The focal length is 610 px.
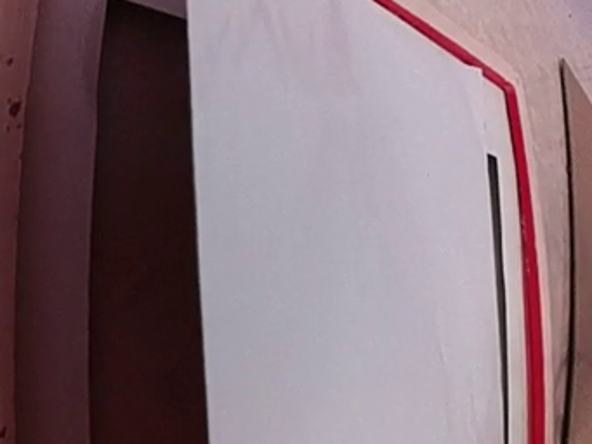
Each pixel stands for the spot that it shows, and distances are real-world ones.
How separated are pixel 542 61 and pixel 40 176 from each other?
1.536ft

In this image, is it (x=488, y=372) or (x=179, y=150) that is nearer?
(x=179, y=150)

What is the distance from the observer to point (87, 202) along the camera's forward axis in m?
0.158

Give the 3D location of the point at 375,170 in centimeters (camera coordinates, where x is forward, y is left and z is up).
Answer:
(24.9, -3.3, 2.1)

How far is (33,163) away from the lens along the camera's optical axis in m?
0.147

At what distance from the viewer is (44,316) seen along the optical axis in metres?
0.143

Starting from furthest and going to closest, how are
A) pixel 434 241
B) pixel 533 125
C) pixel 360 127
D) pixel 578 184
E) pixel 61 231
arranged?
pixel 578 184
pixel 533 125
pixel 434 241
pixel 360 127
pixel 61 231

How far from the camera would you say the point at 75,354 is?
5.85 inches

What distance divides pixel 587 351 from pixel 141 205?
413mm

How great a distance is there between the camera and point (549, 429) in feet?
1.110

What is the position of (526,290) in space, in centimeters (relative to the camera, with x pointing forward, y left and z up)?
(35.6, -14.1, -4.0)

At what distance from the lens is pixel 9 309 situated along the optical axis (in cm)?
12.5

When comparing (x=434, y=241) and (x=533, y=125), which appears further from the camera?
(x=533, y=125)

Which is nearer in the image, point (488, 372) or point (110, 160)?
point (110, 160)

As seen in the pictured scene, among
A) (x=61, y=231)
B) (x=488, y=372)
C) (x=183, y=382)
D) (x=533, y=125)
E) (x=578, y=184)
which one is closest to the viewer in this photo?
(x=61, y=231)

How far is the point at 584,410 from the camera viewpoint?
435 mm

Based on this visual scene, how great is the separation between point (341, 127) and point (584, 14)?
24.69 inches

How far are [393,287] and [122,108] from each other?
0.429 feet

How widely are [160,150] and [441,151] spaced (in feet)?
0.544

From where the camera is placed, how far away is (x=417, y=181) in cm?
27.8

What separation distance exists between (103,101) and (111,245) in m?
0.041

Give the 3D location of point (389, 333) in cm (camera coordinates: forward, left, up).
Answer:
(23.7, -3.7, -4.4)

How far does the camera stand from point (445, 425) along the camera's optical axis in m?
0.266
